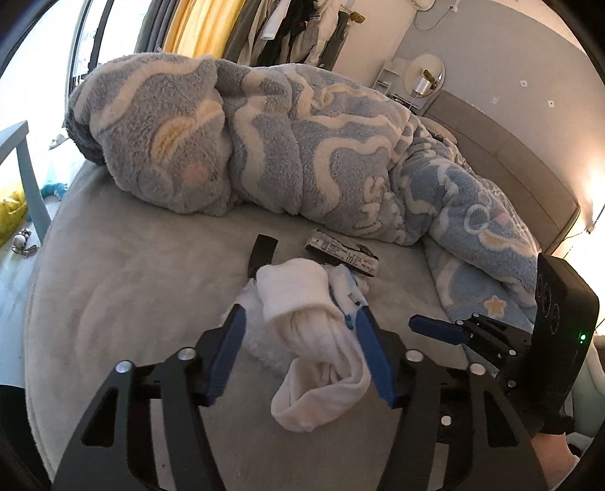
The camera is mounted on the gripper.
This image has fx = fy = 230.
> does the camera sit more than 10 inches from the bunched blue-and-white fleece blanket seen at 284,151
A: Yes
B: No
B
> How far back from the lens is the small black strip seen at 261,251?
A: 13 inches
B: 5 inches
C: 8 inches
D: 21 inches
C
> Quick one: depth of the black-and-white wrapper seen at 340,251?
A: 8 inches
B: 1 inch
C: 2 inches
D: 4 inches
A
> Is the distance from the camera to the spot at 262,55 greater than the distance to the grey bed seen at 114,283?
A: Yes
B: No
A
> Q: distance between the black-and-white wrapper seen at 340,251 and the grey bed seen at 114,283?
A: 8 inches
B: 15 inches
A
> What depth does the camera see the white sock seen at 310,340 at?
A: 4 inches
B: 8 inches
A
